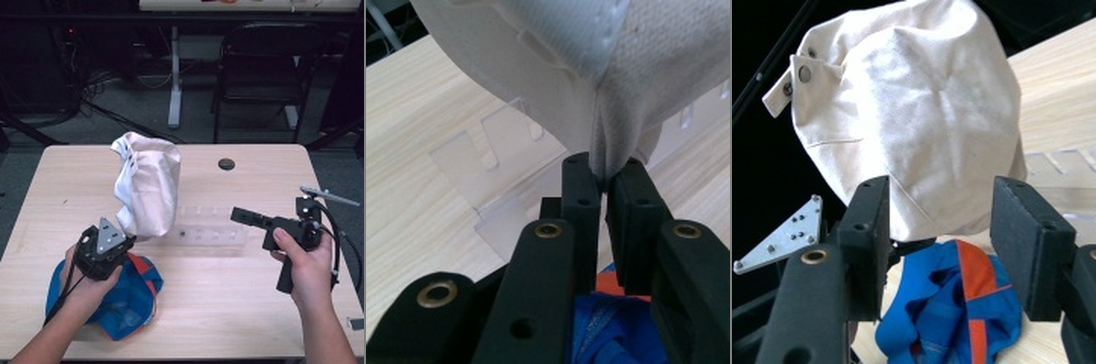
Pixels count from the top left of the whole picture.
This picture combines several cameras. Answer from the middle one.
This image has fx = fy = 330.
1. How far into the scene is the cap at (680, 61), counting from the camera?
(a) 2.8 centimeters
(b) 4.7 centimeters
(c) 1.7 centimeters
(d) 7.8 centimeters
(d) 7.8 centimeters
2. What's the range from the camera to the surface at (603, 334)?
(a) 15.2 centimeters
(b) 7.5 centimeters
(a) 15.2 centimeters
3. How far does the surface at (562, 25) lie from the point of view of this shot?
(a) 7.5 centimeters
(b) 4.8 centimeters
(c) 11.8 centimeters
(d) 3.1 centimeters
(a) 7.5 centimeters
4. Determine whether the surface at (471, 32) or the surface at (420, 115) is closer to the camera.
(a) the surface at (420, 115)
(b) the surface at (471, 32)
(b) the surface at (471, 32)
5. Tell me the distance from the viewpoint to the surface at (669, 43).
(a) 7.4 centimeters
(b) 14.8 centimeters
(a) 7.4 centimeters
